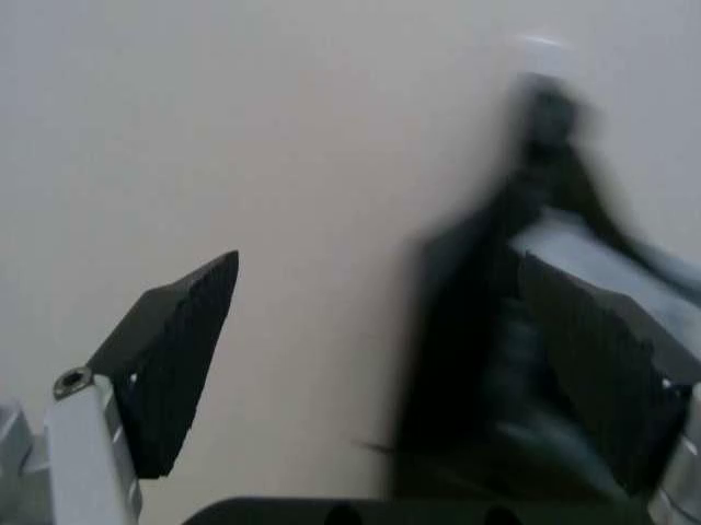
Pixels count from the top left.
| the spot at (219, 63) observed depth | 31.4 centimetres |
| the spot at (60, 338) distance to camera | 32.8 centimetres |
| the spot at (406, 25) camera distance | 34.0 centimetres |
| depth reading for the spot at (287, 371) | 37.8 centimetres |
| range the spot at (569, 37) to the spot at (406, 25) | 18.0 centimetres |
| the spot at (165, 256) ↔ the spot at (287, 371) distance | 14.8 centimetres |
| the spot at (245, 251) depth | 34.8 centimetres |
